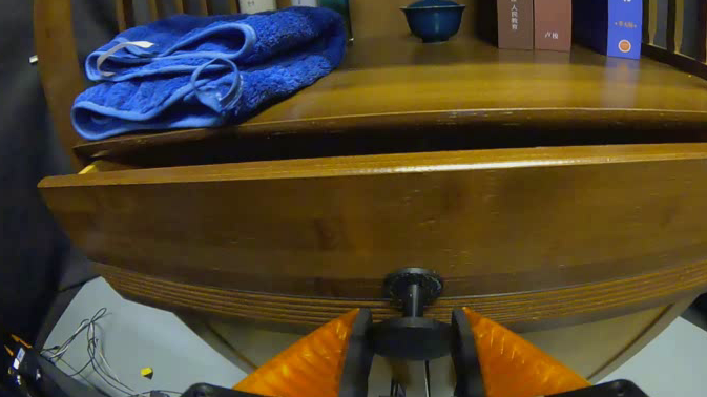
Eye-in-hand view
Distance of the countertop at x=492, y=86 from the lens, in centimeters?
17.0 cm
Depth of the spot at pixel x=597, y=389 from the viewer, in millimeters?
58 mm
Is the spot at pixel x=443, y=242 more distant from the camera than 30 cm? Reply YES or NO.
NO
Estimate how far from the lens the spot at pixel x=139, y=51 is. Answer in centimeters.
18.0 cm
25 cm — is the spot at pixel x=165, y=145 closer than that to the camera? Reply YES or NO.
YES
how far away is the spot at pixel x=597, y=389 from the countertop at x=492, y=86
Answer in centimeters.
17.2 cm
